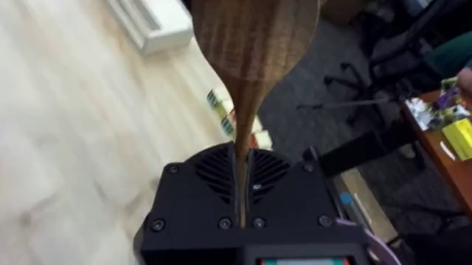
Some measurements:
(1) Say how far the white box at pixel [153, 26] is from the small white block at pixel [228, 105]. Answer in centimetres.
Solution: 20.3
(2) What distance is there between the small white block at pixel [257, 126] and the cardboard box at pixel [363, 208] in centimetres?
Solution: 157.4
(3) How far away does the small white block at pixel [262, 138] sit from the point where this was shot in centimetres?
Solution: 49.5
